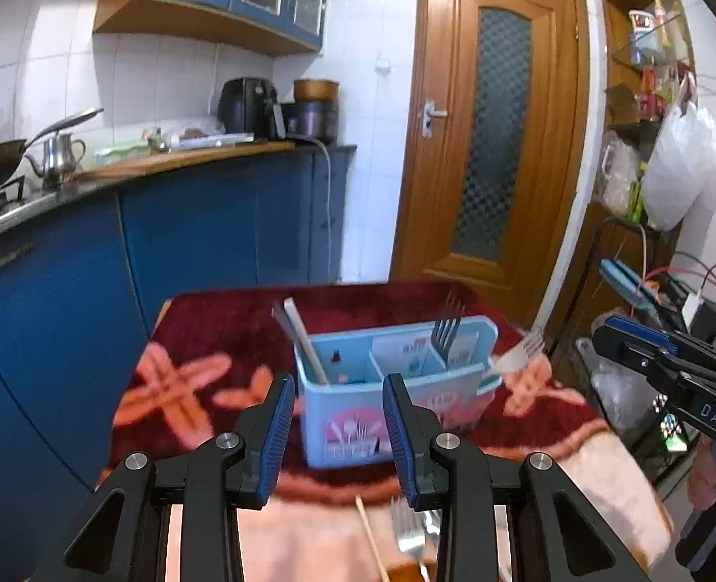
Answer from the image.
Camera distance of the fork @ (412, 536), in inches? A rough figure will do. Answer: The range from the camera to the fork @ (412, 536) is 8 in.
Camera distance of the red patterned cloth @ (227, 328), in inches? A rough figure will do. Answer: The range from the camera to the red patterned cloth @ (227, 328) is 16 in.
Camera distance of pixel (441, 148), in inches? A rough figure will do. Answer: The range from the camera to pixel (441, 148) is 51 in.
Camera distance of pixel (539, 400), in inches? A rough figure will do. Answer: The range from the camera to pixel (539, 400) is 13 in.
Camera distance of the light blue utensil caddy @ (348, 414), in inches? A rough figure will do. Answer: The range from the camera to the light blue utensil caddy @ (348, 414) is 9 in.
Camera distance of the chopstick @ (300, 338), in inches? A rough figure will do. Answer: The range from the camera to the chopstick @ (300, 338) is 9 in.
